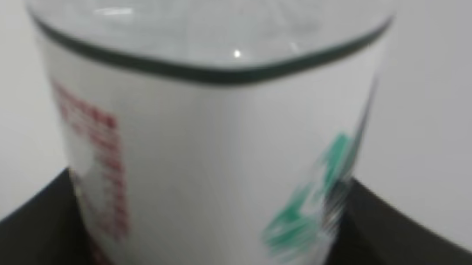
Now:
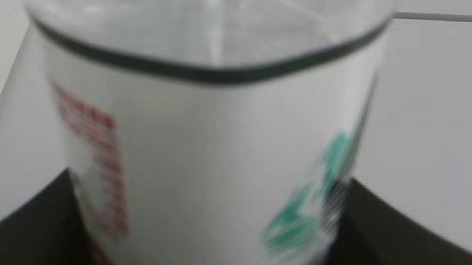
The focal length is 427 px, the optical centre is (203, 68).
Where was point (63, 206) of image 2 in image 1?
on the gripper
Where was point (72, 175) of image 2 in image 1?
on the gripper
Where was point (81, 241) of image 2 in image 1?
on the gripper
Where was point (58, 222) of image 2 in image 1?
on the gripper
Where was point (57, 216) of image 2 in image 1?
on the gripper
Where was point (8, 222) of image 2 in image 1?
on the gripper
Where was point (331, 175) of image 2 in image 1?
on the gripper
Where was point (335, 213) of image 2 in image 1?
on the gripper
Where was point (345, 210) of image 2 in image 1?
on the gripper
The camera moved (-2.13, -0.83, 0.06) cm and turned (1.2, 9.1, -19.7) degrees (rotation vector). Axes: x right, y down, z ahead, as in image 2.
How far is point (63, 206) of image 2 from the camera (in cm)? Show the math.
In image 1: it moves with the camera, so can't triangulate
Estimated depth ≈ 8.1 cm
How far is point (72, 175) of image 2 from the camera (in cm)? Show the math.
In image 1: it moves with the camera, so can't triangulate
Estimated depth ≈ 9.3 cm
